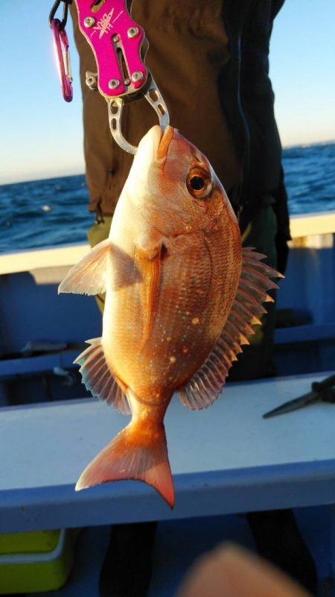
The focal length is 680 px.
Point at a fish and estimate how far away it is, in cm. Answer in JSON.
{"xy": [166, 304], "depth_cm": 41.4}
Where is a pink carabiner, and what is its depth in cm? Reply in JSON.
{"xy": [62, 58], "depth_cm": 45.3}
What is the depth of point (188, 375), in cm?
43.4
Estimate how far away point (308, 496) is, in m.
0.53
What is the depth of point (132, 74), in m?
0.39
